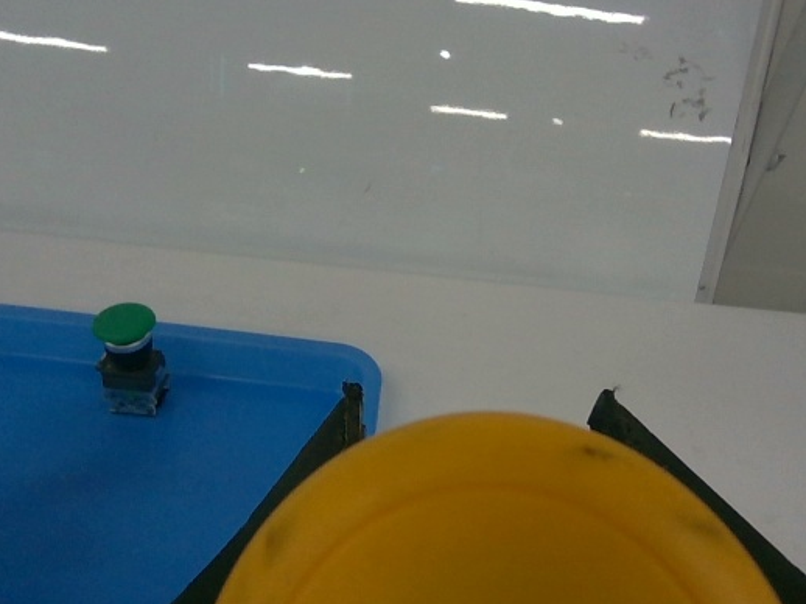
**Edge to edge, how wide is the green button at pixel x=122, y=324? Use mm. Tell me briefly.**
The span of the green button at pixel x=122, y=324 from edge to edge is 37 mm.

